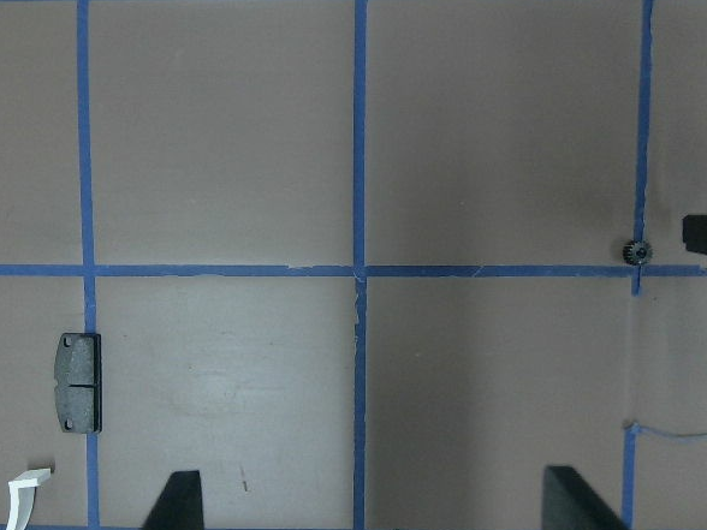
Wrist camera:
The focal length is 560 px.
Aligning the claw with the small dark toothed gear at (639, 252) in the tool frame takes 256 mm to the right and 44 mm up.
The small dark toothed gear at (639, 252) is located 420 mm from the end effector's fingertips.
